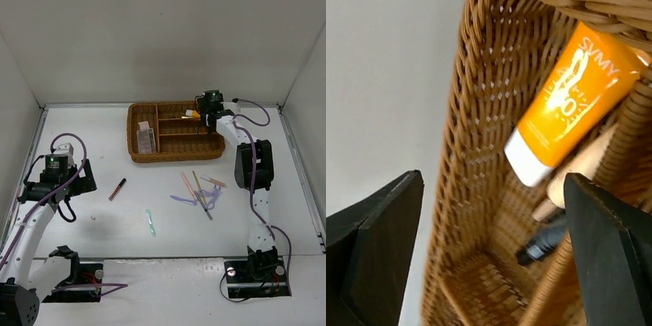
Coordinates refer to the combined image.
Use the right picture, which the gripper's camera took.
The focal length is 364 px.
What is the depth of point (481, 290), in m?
0.308
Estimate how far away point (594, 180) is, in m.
0.141
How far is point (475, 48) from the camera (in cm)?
18.6
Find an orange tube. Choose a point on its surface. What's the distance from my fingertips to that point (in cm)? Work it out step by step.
Where the fingertips would meet: pixel (492, 181), depth ≈ 14.9 cm
Orange tube: pixel (573, 99), depth ≈ 18.2 cm
Ahead = object depth - fingertip depth = 18.2 - 14.9 = 3.3 cm
Right of the fingertips ≈ 4.1 cm
Down from the fingertips ≈ -3.6 cm
Straight-line distance = √(ahead² + right² + down²) = √(3.3² + 4.1² + (-3.6)²) = 6.4 cm
